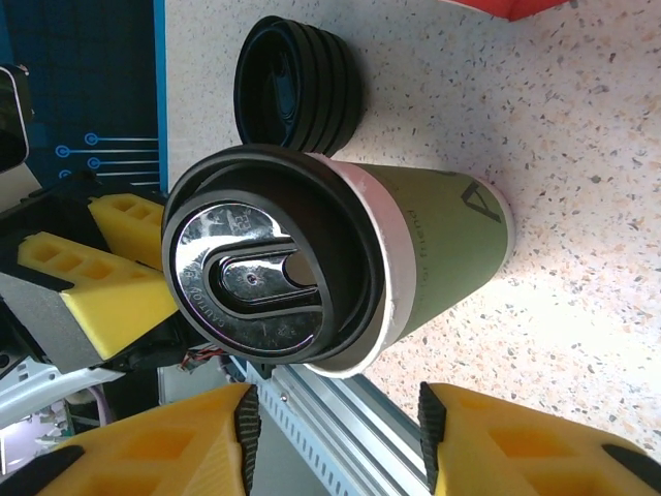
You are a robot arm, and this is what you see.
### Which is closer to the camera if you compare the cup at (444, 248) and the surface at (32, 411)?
cup at (444, 248)

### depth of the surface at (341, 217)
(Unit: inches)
5.0

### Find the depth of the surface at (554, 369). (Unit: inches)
7.8

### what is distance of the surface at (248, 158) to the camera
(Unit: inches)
5.1

